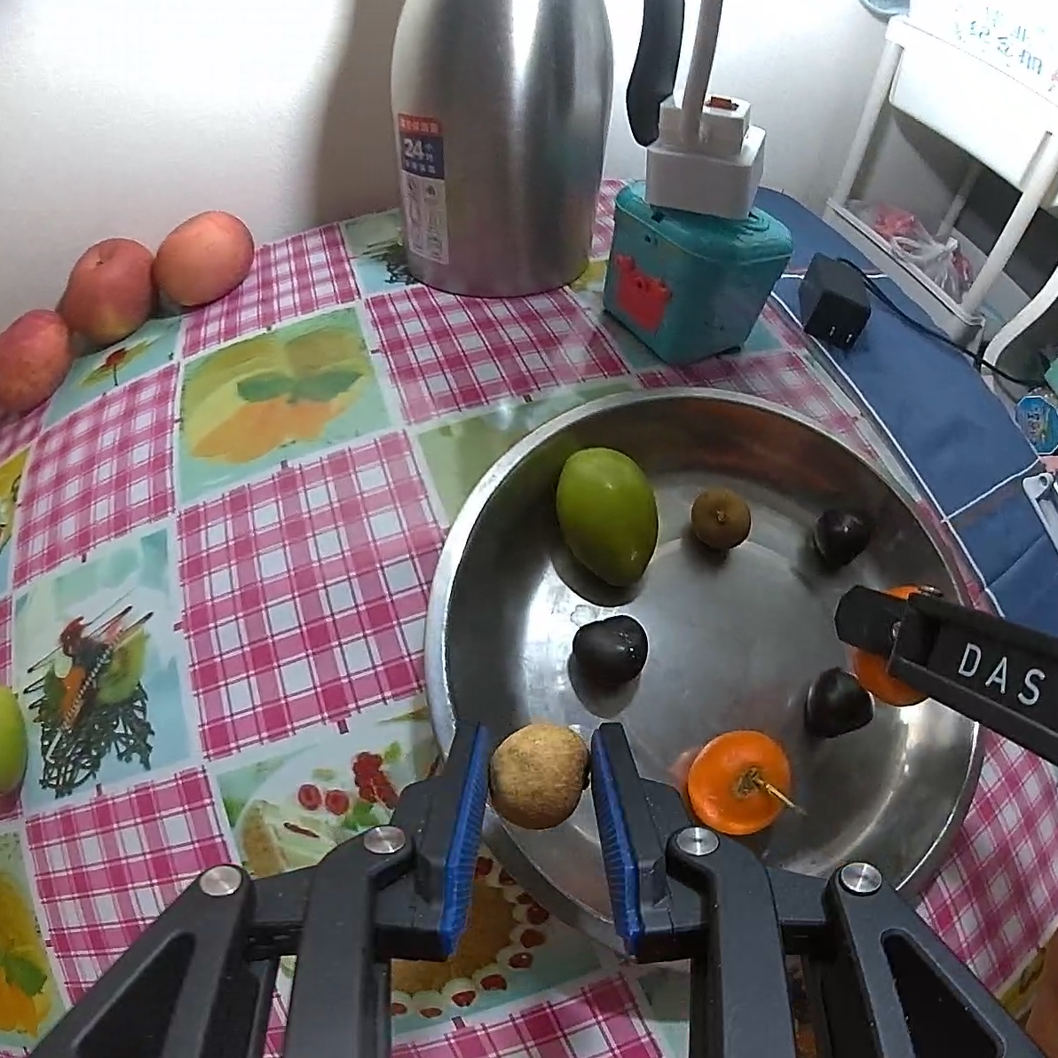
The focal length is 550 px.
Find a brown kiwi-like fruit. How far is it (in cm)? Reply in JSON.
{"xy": [720, 519], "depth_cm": 21.2}
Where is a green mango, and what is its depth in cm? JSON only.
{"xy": [606, 515], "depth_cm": 19.7}
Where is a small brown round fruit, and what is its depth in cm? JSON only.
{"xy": [538, 774], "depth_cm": 11.0}
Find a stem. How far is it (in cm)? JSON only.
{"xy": [772, 793], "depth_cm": 15.6}
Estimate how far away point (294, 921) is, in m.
0.060
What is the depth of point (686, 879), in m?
0.070
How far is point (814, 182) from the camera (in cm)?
42.8
